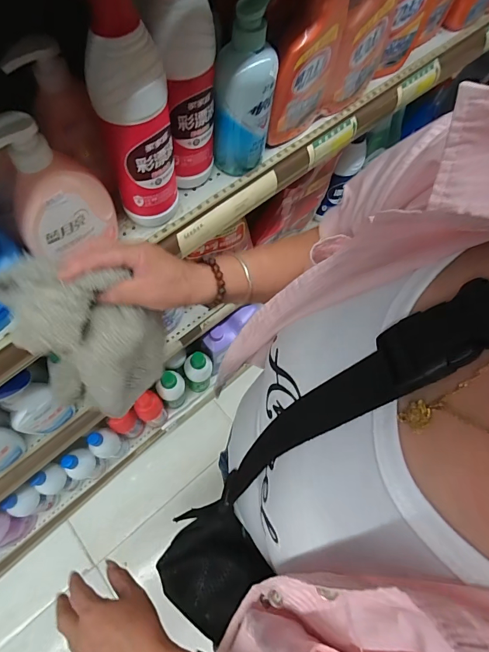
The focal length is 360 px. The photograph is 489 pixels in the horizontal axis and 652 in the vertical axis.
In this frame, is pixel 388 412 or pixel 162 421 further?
pixel 162 421

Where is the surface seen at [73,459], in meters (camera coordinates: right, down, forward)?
(-0.402, 0.307, 0.791)

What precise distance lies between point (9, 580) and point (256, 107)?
4.388 feet

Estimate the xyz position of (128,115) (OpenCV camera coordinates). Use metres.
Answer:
(-0.113, -0.198, 0.329)

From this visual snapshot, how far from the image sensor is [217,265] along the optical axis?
0.36 meters

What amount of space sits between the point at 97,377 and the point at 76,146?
28.1 centimetres

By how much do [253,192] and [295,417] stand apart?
0.37 meters

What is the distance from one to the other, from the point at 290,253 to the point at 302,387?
7.12 inches

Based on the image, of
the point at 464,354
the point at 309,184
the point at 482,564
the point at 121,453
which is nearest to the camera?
the point at 482,564

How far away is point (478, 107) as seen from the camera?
18.9 centimetres

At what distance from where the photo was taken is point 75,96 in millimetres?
374

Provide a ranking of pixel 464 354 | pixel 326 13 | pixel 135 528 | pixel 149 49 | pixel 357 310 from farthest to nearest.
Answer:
pixel 135 528 > pixel 326 13 > pixel 149 49 > pixel 357 310 > pixel 464 354

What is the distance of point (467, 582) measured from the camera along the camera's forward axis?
15.5 cm

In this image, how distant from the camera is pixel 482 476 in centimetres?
16.2

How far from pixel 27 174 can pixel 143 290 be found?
0.15m

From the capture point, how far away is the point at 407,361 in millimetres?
196

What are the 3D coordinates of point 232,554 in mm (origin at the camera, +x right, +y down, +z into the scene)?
(-18, 232, 372)

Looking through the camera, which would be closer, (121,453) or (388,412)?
(388,412)

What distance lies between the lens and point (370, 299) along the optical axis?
25.2 cm

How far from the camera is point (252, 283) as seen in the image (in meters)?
0.39

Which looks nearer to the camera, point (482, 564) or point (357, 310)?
point (482, 564)

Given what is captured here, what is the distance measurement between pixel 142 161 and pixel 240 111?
0.469ft

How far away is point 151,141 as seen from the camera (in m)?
0.36
